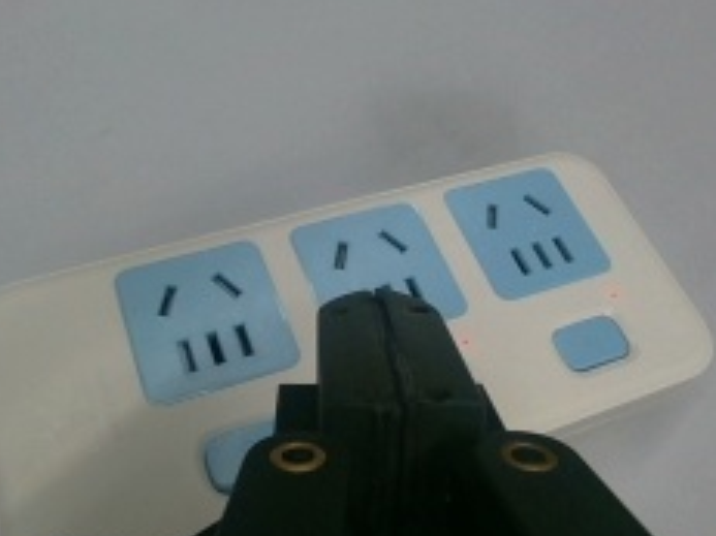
(1) If you pull the power strip toward the centre of the photo, on which side of it are you, left or right?
Solution: right
(2) Say someone nudges the power strip straight toward the middle of the picture. Would it slide right or left?
Solution: right
